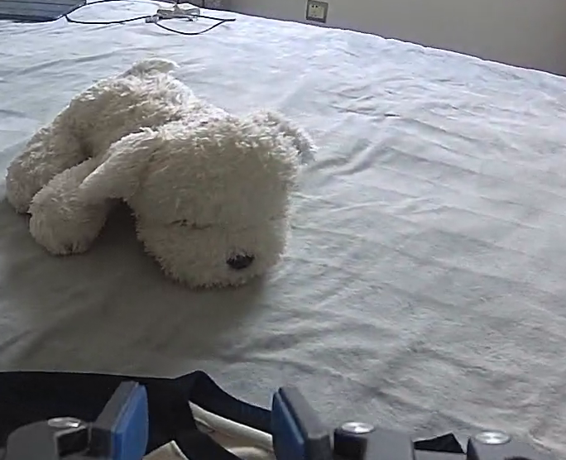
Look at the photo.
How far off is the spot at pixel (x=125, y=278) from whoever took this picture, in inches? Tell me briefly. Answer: 17.7 in or so.
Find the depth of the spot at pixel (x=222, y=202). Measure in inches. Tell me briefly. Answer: Roughly 16.9 in.
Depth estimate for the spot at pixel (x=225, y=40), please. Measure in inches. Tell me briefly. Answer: About 46.0 in from the camera.
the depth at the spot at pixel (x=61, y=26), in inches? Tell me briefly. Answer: Roughly 48.7 in.
